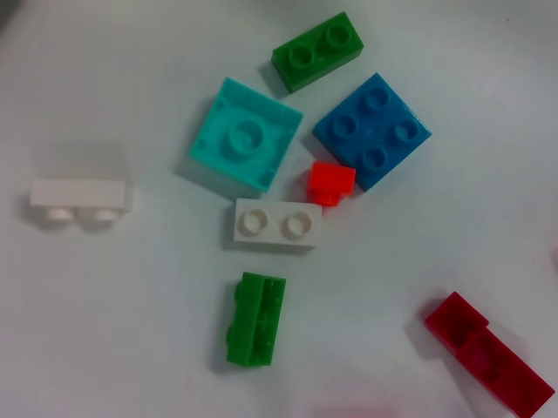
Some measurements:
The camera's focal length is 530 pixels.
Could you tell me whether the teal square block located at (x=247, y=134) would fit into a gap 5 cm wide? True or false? true
